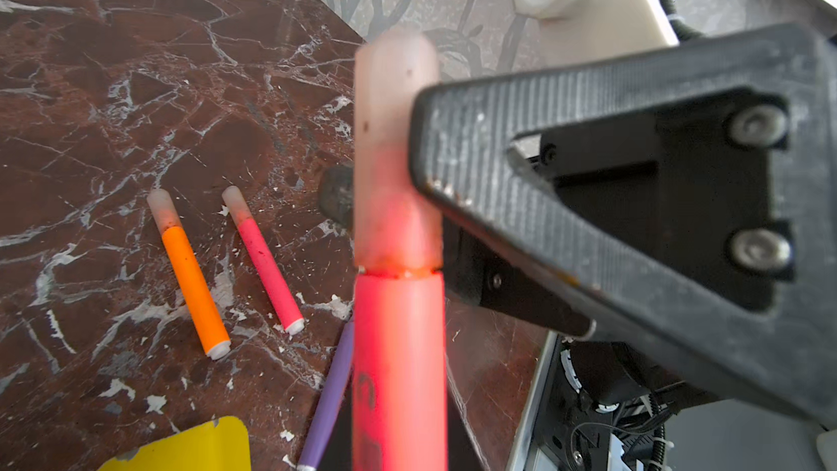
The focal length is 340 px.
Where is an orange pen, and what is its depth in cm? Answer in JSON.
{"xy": [206, 318], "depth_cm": 23.4}
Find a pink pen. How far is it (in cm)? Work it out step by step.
Position in the image: (287, 309)
Opposite edges: (227, 189), (297, 332)
Span in the image = √((297 - 227)² + (332 - 189)²) = 159 px
Physical span ≈ 13.4 cm
Depth = focal length · physical span / span in the image = 340 · 13.4 / 159 = 28.7 cm
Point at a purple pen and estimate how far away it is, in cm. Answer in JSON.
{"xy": [334, 387], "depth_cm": 24.6}
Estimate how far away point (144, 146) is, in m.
0.305
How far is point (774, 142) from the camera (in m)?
0.060
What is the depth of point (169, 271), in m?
0.254
